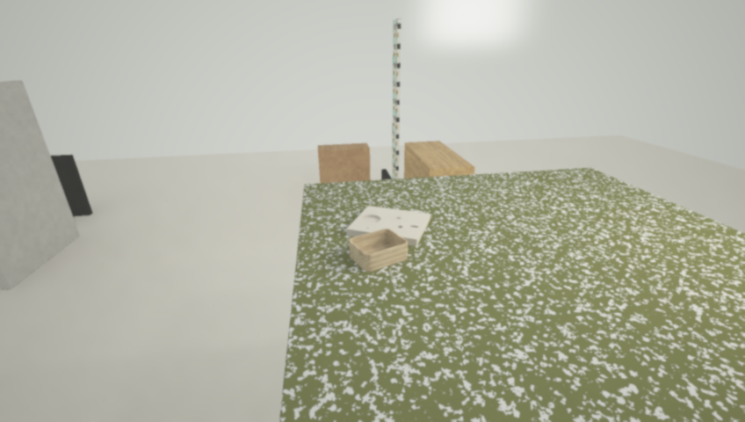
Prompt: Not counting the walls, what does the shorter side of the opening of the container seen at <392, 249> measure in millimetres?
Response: 73 millimetres.

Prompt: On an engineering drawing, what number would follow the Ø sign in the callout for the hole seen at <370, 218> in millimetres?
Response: 49 millimetres.

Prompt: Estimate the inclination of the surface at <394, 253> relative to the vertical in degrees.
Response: 0 deg.

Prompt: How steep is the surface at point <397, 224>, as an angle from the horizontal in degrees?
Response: 1 deg.

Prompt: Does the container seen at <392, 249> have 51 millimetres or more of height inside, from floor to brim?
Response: No.

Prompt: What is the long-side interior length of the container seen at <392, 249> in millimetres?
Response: 92 millimetres.

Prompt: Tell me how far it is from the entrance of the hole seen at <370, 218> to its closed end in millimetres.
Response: 7 millimetres.

